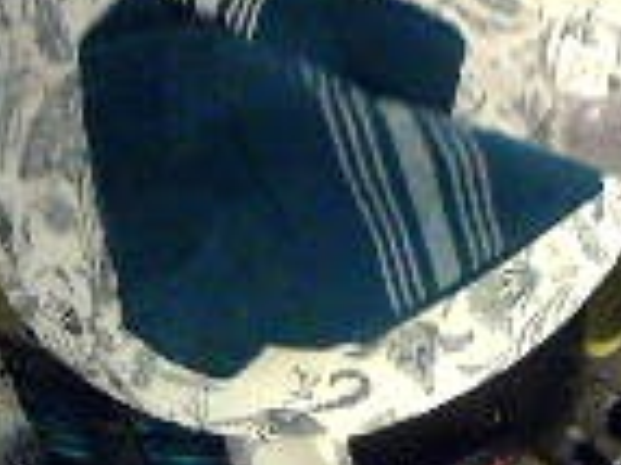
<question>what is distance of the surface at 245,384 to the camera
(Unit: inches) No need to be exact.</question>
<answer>Maybe 12 in.</answer>
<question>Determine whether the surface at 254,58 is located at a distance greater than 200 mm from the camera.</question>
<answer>No</answer>
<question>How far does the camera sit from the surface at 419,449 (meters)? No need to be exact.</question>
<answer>Around 1.28 m.</answer>
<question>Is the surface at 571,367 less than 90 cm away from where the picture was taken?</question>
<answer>No</answer>
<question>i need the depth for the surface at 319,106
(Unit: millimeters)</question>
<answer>About 153 mm from the camera.</answer>
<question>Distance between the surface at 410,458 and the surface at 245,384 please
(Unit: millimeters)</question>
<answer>About 1325 mm, straight-line.</answer>
